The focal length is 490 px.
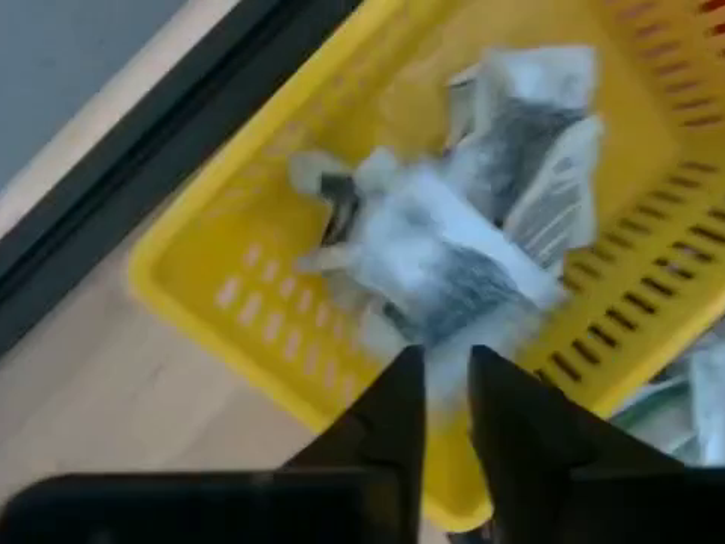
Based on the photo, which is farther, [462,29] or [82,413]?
[82,413]

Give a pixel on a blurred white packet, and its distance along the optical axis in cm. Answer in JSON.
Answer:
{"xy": [431, 272], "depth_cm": 11.8}

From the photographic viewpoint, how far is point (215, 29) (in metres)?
0.13

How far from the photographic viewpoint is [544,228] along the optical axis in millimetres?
124

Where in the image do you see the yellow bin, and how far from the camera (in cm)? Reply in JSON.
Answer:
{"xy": [259, 287], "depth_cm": 13.6}

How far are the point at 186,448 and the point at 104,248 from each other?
7.8 centimetres

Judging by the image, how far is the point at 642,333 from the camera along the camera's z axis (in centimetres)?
12.8

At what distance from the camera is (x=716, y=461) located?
157 mm

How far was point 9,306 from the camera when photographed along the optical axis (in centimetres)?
14.2

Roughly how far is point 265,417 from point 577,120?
139 mm

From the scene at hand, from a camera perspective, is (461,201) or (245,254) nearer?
(461,201)

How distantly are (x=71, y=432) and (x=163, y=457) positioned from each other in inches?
1.21

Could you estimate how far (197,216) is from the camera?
0.10 metres

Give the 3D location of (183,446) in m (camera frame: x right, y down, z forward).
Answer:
(-0.063, 0.062, 0.177)

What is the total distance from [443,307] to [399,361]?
0.03 m

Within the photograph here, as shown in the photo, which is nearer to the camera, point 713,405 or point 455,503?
point 455,503

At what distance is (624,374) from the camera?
4.94 inches

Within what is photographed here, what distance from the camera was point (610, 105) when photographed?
0.15 metres

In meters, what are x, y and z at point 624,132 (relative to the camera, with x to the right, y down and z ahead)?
(0.086, -0.046, 0.154)
